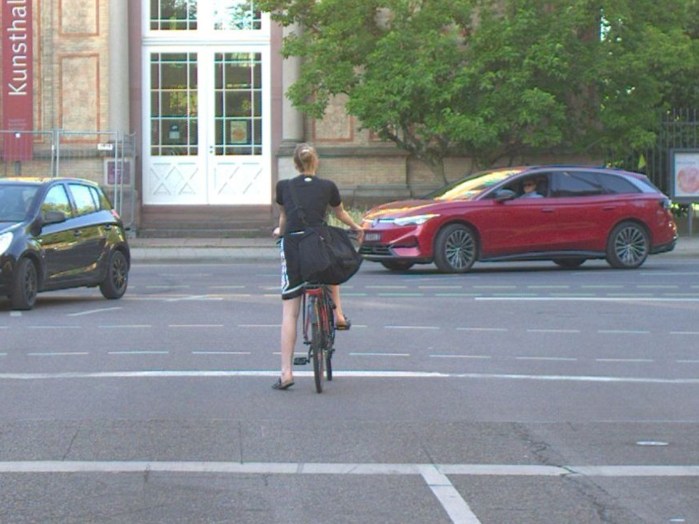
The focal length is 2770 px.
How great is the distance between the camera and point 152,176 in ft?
184

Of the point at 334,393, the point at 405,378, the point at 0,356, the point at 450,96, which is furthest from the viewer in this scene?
the point at 450,96

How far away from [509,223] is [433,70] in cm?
1186

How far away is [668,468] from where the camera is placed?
49.2 ft

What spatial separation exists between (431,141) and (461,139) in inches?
113

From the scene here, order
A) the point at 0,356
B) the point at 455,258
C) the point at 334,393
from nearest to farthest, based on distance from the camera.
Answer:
the point at 334,393 < the point at 0,356 < the point at 455,258

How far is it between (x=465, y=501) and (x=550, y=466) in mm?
1827

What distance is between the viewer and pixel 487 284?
36.6 metres

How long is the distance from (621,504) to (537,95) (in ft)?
129

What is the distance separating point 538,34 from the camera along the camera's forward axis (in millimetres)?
51673

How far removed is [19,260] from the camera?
30602 millimetres

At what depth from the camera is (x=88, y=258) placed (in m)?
31.5

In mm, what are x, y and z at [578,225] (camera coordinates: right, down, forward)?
(3337, -530, 40494)

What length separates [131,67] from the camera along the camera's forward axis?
2229 inches

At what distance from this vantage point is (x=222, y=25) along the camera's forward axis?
57.1 meters

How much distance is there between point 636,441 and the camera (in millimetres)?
16341

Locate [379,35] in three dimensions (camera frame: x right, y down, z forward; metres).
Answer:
(0.59, -4.31, 53.03)

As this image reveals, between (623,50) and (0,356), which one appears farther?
(623,50)

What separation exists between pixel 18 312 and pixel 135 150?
26102 millimetres

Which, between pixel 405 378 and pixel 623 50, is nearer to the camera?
pixel 405 378

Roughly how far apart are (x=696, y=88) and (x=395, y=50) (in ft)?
30.2

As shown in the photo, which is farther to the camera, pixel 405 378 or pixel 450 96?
pixel 450 96

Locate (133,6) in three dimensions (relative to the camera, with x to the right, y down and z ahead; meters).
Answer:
(-4.41, -5.20, 56.58)
